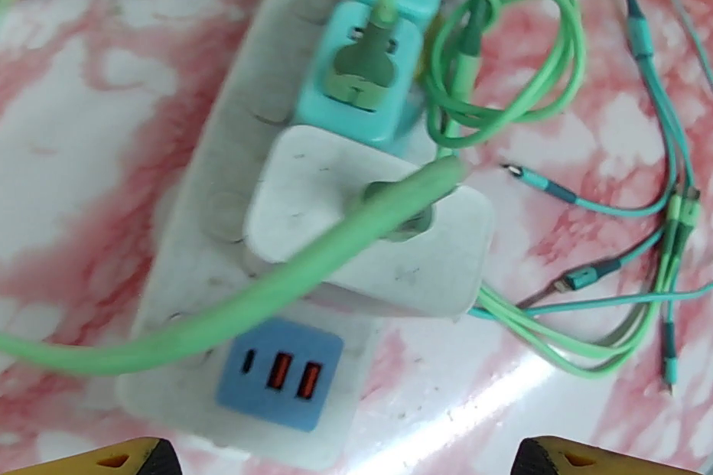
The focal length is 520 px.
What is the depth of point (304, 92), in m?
0.13
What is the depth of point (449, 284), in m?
0.11
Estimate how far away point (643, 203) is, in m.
0.23
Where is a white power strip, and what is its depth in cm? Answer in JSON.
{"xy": [190, 248], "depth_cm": 15.9}
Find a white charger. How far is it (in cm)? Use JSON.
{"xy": [304, 194], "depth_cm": 11.0}
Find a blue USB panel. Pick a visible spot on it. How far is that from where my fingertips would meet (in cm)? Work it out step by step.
Where the fingertips would meet: at (315, 451), depth: about 9.2 cm
Blue USB panel: at (280, 373), depth: about 15.7 cm
Forward = object depth - fingertip depth = 15.7 - 9.2 = 6.5 cm
Right of the fingertips: about -1.4 cm
Down from the fingertips: about 0.5 cm
Distance = sqrt(forward^2 + right^2 + down^2) = sqrt(6.5^2 + (-1.4)^2 + 0.5^2) = 6.7 cm
